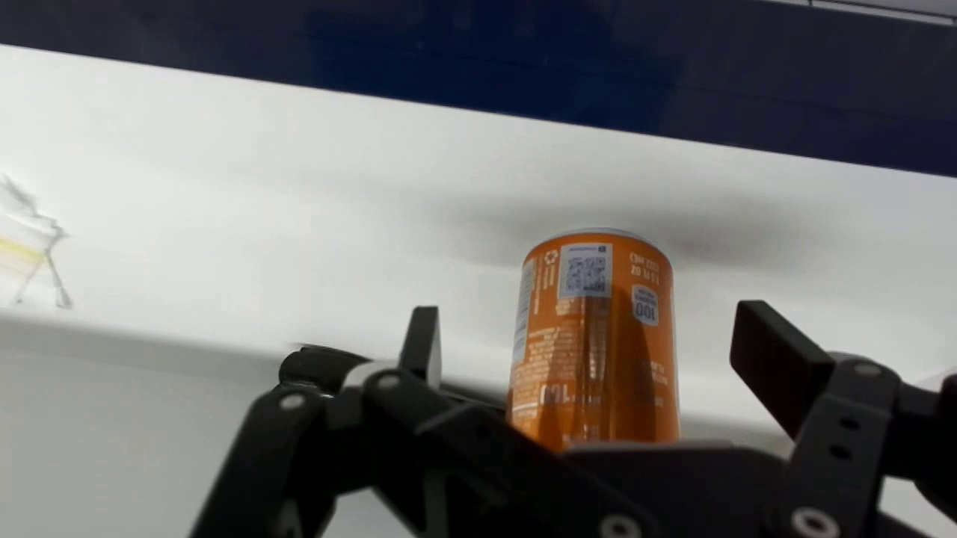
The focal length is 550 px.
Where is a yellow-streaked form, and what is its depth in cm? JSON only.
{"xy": [31, 247], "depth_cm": 26.5}
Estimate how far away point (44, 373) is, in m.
0.410
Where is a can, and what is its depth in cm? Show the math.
Pixel: (594, 336)
Edges: (513, 344), (673, 336)
Size in the image = √((673 − 513)² + (344 − 336)²) = 160 px
Physical size ≈ 5.4 cm
Distance = focal length × physical size / size in the image = 550 × 5.4 / 160 = 18.6 cm
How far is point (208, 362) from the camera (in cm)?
38.8
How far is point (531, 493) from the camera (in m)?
0.076
